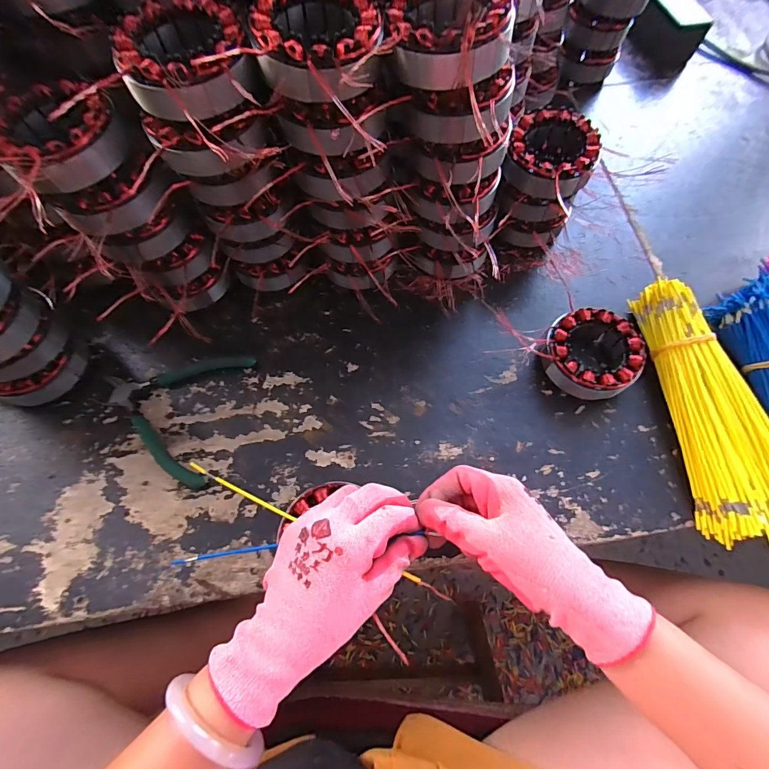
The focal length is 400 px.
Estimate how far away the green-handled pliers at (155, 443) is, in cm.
38.8
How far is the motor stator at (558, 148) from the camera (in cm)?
38.9
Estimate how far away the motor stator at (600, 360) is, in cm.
39.4
